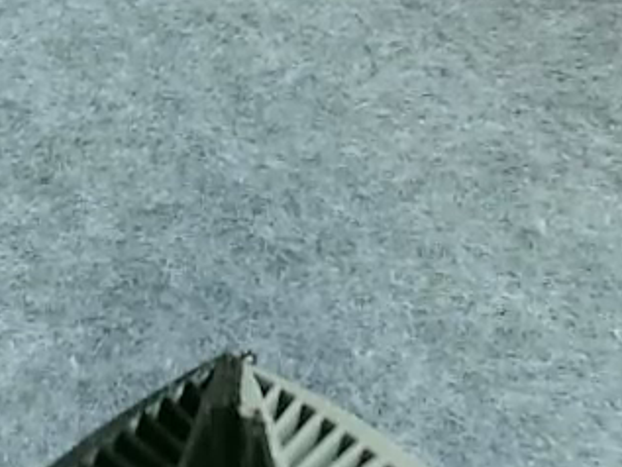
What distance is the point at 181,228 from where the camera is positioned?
9.21 inches

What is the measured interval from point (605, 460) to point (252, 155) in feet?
0.396

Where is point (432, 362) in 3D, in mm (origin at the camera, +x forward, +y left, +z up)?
(214, -29, -31)

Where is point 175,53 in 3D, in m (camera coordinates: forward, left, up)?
(0.272, 0.042, 0.055)

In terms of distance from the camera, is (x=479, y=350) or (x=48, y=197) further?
(x=48, y=197)

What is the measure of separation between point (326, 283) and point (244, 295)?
2.1 cm

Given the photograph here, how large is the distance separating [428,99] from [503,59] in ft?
0.098

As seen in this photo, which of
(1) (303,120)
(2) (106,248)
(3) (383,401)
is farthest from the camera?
(1) (303,120)

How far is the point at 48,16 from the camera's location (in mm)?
280

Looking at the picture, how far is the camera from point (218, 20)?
0.924 ft

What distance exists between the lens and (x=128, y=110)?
258 millimetres

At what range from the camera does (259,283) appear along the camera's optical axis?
225 mm

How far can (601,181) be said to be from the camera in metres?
0.249

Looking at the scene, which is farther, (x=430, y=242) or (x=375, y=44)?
(x=375, y=44)

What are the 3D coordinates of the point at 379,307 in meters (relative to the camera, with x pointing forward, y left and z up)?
(0.222, -0.017, -0.019)

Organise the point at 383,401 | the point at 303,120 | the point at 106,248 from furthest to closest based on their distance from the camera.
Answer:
the point at 303,120
the point at 106,248
the point at 383,401

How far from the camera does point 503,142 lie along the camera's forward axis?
0.841 feet

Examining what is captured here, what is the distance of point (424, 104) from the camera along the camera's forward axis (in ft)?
0.864

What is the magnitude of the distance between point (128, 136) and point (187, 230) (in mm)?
38

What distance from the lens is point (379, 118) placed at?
0.260m

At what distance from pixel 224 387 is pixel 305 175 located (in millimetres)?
127

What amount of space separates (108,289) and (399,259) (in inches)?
2.95

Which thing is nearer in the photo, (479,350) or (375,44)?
(479,350)
